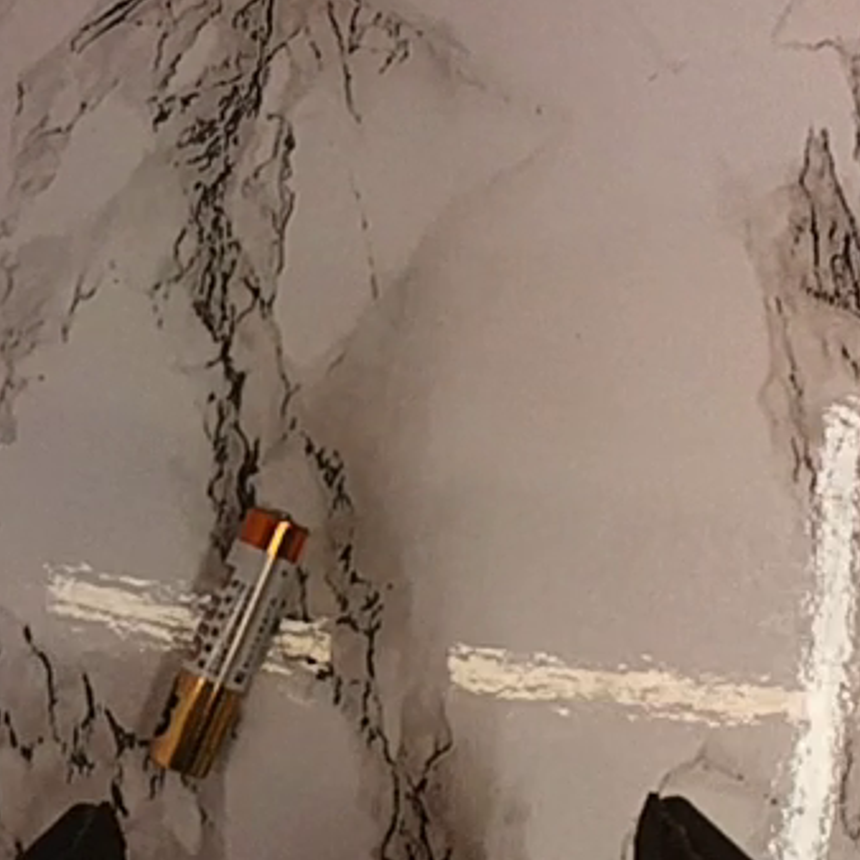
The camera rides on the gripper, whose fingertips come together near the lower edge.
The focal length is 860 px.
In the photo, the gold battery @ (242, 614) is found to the left of the gripper.
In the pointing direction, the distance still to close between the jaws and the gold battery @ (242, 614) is 3.8 cm.
